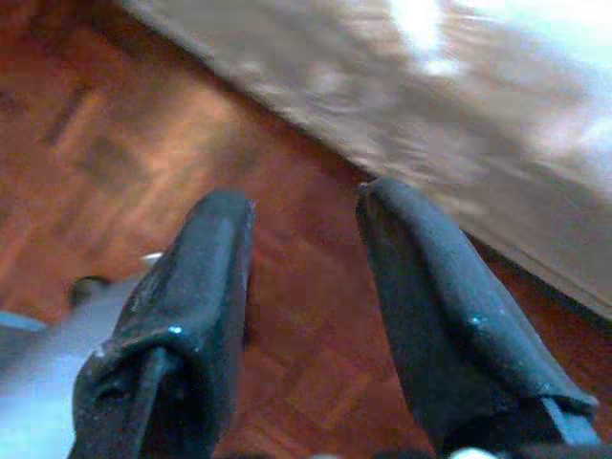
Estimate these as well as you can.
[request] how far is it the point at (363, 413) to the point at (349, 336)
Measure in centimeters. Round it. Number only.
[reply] 16
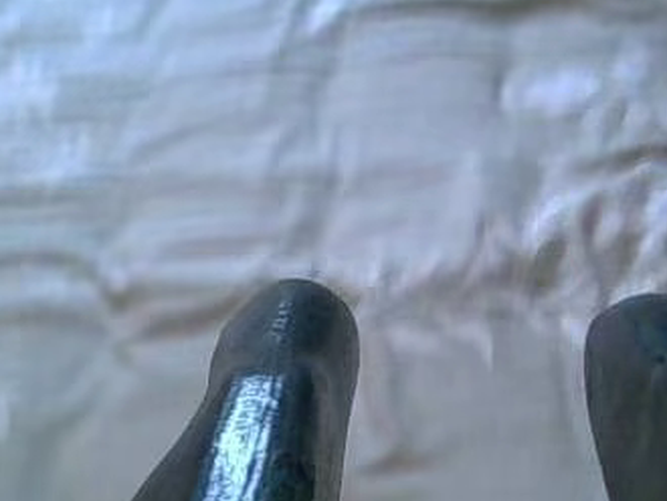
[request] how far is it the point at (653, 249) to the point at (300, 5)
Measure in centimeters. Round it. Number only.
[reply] 40
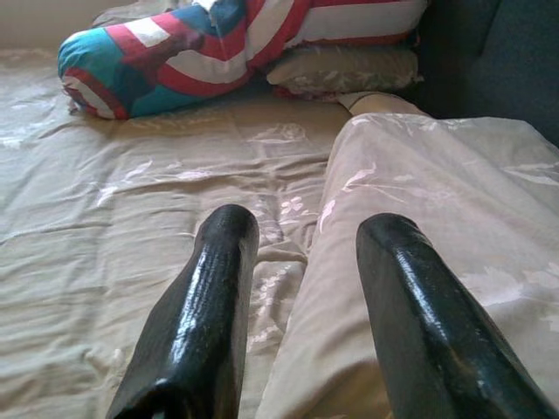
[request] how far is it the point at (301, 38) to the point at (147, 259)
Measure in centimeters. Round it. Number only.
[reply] 59
